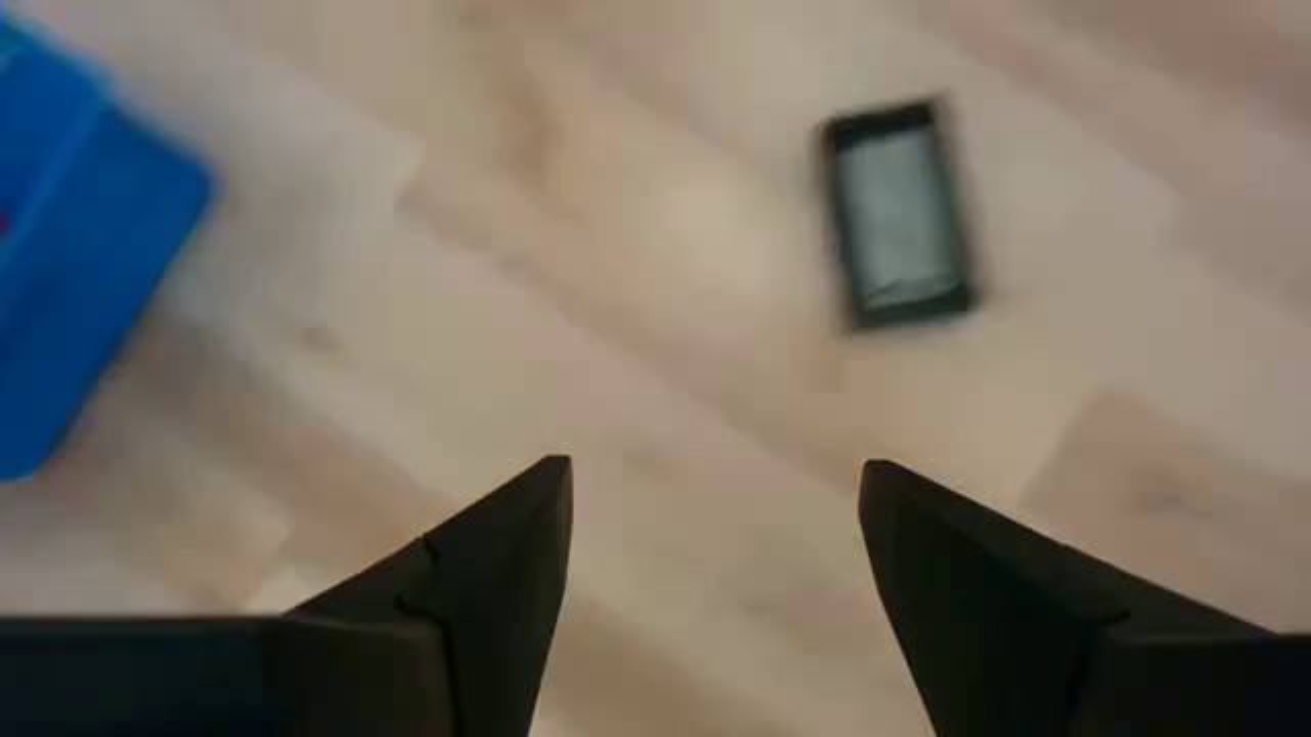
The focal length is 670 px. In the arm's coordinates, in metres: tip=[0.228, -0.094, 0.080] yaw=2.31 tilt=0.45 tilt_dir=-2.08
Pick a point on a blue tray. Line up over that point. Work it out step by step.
Blue tray: pixel (60, 267)
Where the gripper would land: (738, 455)
Error right in the picture: about -0.188 m
Error up in the picture: about 0.052 m
Picture right, in the arm's axes = (cos(yaw), sin(yaw)) = (cos(2.31), sin(2.31)) = (-0.674, 0.739)
Picture up, in the arm's axes = (-sin(yaw), cos(yaw)) = (-0.739, -0.674)
Move = error right * picture right + error up * picture up = -0.188 * (-0.674, 0.739) + 0.052 * (-0.739, -0.674) = (0.088, -0.174) m
New position = tip + move = (0.228, -0.094) + (0.088, -0.174) = (0.316, -0.268) m
Length of the move = sqrt(0.088^2 + (-0.174)^2) = 0.195 m
Already lined up (within 0.02 m)? 0.195 >= 0.02, so no
